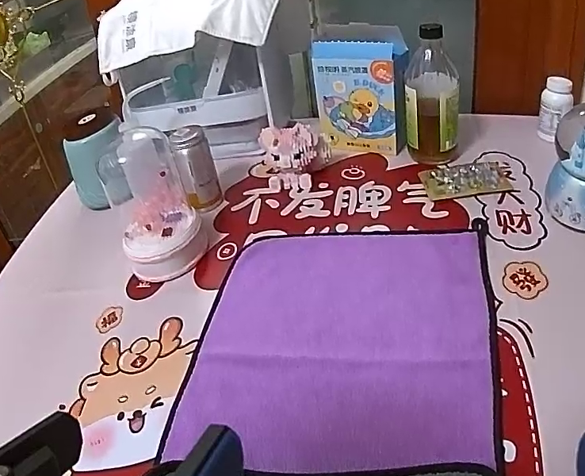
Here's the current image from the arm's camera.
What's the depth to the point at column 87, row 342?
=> ~525mm
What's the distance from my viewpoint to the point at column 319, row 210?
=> ~626mm
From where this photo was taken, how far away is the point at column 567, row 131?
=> ~486mm
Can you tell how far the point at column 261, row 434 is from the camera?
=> ~388mm
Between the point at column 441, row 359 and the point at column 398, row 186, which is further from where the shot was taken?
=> the point at column 398, row 186
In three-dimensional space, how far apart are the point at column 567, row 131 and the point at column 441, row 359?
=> ~309mm
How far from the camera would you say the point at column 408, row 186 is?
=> ~636mm
